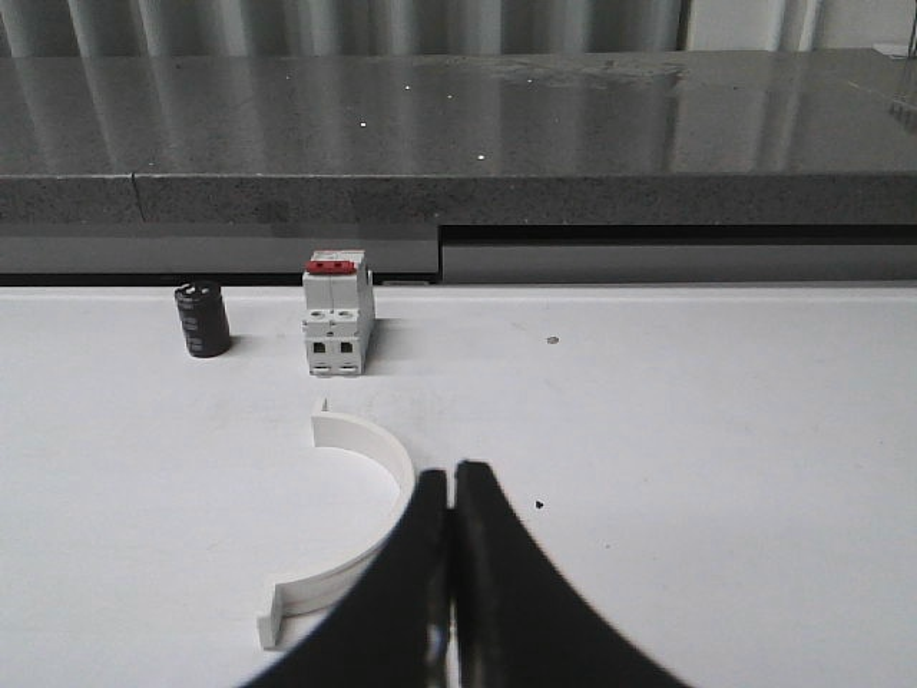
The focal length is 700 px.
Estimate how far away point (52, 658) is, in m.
0.29
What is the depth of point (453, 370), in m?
0.47
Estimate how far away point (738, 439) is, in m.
0.41
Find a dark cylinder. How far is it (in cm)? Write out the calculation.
Position in the image: (198, 300)
Opposite edges: (195, 283), (211, 356)
Span in the image = sqrt((211 - 195)**2 + (356 - 283)**2) = 75 px
Physical span ~ 5.2 cm
Distance from the camera = focal length * physical span / span in the image = 700 * 5.2 / 75 = 48.5 cm
